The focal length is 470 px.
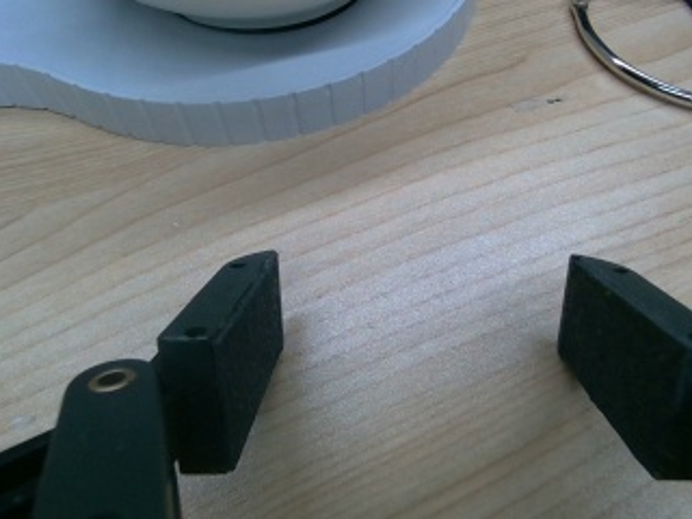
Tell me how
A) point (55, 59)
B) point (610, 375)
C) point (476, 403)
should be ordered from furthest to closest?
1. point (55, 59)
2. point (476, 403)
3. point (610, 375)

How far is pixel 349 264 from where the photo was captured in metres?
0.12

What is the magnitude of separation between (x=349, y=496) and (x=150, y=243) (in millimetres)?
78

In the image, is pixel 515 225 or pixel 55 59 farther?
pixel 55 59

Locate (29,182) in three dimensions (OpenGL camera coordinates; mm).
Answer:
(-87, 21, -135)

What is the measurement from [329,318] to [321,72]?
0.231 feet

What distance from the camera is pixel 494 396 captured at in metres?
0.10

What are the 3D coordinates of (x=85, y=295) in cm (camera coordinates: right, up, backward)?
(-6.2, -0.9, -11.6)

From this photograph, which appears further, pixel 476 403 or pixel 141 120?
pixel 141 120

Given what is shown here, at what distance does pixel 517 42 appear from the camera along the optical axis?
0.513 ft

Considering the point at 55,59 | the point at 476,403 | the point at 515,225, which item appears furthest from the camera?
the point at 55,59

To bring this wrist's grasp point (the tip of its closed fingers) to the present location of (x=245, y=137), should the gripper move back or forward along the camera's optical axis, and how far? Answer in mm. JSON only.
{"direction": "forward", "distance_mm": 23}

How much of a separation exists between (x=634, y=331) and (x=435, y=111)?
0.09 meters

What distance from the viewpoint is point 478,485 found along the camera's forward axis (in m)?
0.09

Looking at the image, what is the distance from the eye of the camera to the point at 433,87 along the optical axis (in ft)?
0.48

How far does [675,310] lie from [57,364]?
0.12 meters

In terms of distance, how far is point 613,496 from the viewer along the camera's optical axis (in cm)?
8.8

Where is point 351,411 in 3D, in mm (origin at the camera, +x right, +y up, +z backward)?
(1, -32, -99)

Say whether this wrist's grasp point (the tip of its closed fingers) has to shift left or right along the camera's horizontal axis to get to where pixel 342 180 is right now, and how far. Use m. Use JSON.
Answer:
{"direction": "left", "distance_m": 0.018}

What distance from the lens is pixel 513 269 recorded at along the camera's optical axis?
0.11m

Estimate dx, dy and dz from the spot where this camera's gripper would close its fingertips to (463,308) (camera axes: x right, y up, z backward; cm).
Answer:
(1.1, -0.4, 0.4)

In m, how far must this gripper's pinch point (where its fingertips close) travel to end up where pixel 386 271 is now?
0.009

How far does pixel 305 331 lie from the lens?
108 millimetres

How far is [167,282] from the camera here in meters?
0.12

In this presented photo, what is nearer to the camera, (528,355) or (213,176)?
(528,355)

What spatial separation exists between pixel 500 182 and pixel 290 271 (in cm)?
6.2
